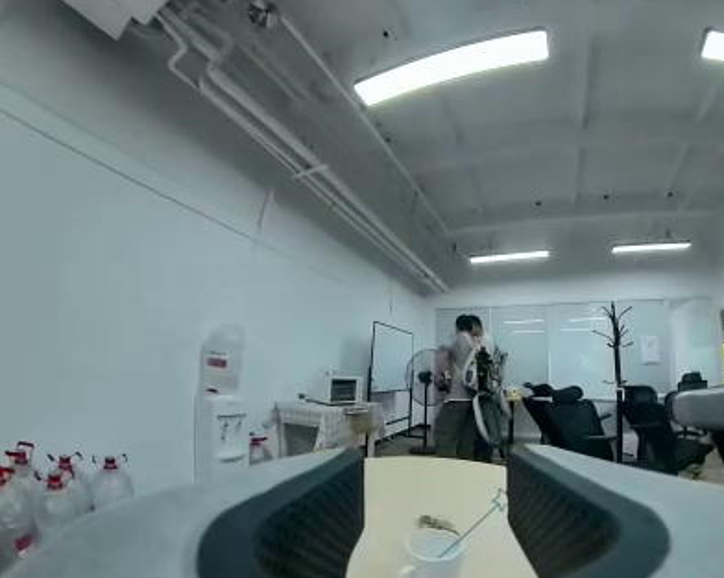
Estimate the camera's range to the spot at <673, 228>. Report lengths in feet. -> 9.5 feet
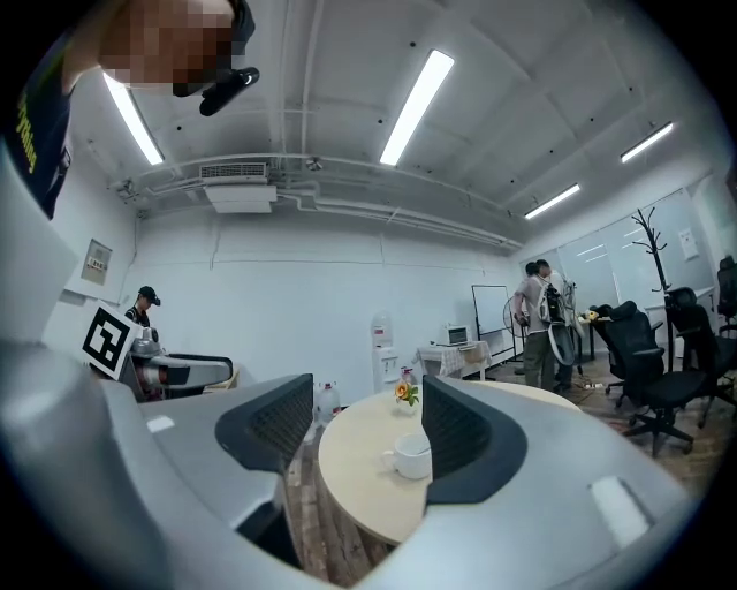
Estimate the camera's range to the spot at <280, 158>. Report lengths in feet. -> 5.7 feet
